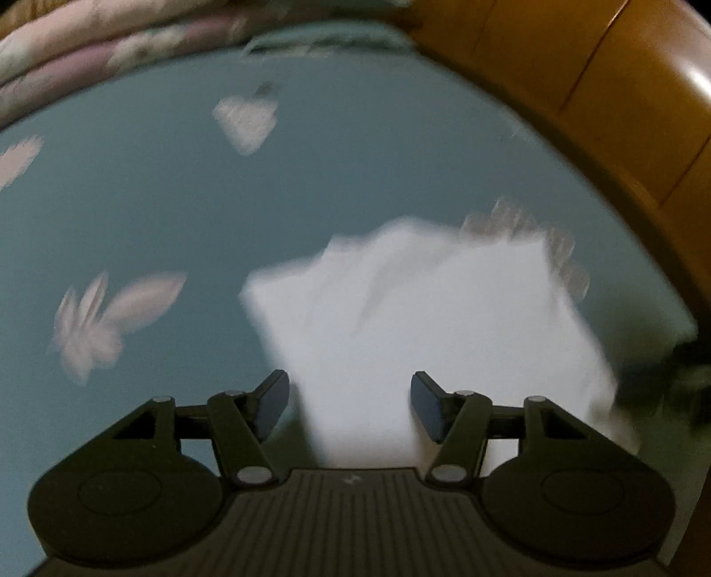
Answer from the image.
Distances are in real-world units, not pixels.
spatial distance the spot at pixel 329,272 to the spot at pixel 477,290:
11.1 centimeters.
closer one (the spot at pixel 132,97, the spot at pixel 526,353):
The spot at pixel 526,353.
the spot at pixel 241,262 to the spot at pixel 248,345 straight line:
6.1 centimeters.
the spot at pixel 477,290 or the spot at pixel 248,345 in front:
The spot at pixel 248,345.
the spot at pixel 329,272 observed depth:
22.0 centimeters.
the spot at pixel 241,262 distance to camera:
21.1 centimeters.
